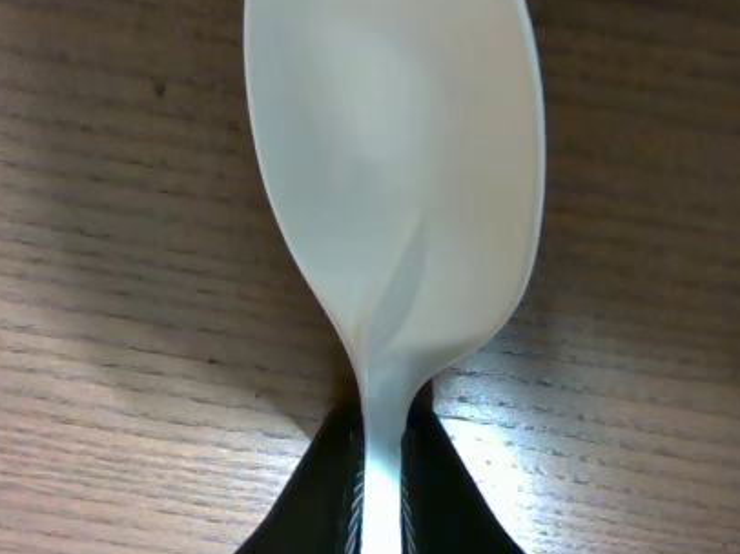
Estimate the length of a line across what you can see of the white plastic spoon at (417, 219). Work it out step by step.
True span ≈ 3.5 cm
Edges: (282, 234), (541, 206)
Span in pixels = √((541 − 282)² + (234 − 206)²) = 261 px
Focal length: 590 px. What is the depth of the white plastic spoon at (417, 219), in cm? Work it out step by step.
Depth = focal length × true span ÷ span in pixels = 590 × 3.5 ÷ 261 = 7.9 cm
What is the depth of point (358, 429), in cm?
9.1
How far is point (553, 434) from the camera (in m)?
0.096
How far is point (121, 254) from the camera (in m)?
0.086
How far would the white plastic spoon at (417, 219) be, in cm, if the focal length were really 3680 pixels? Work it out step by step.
Depth = focal length × true span ÷ span in pixels = 3680 × 3.5 ÷ 261 = 49.3 cm
